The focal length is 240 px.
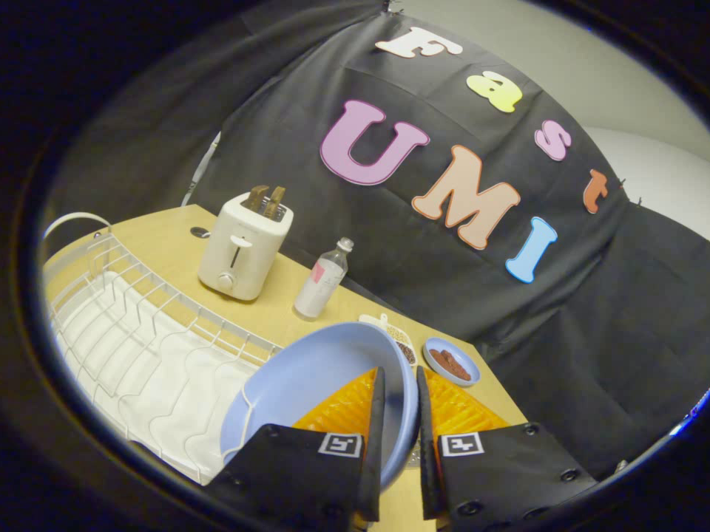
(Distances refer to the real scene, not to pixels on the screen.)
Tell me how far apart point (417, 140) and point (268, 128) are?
475 millimetres

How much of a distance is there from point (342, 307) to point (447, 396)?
48.9 centimetres

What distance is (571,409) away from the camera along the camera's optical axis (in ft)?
1.617

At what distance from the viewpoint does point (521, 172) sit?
0.657m

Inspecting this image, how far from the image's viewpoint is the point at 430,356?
515 millimetres

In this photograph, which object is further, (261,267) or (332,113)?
(332,113)

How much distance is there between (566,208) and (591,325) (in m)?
0.601

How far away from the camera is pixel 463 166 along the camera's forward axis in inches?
26.06

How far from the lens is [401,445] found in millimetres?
72

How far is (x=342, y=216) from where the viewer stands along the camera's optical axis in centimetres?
73.0

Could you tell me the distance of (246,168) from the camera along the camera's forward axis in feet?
2.160

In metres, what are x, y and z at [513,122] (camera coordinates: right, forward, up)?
(0.538, 0.592, 0.632)

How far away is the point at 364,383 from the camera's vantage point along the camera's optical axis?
4.63 inches

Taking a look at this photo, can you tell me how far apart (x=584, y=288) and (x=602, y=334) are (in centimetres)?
28.2

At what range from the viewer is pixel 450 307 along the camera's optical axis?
81.4 cm

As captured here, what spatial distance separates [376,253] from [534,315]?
773mm

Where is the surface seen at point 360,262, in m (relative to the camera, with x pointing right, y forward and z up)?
(0.017, 0.780, 0.012)

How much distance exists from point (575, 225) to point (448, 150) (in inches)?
26.76

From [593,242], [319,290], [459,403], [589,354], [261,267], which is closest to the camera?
[459,403]

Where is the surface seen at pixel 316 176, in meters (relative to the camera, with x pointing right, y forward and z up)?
(-0.128, 0.683, 0.308)

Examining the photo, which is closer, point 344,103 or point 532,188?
point 344,103

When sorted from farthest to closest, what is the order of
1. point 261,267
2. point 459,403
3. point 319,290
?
point 319,290 > point 261,267 > point 459,403

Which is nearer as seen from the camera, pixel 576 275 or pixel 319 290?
pixel 319 290
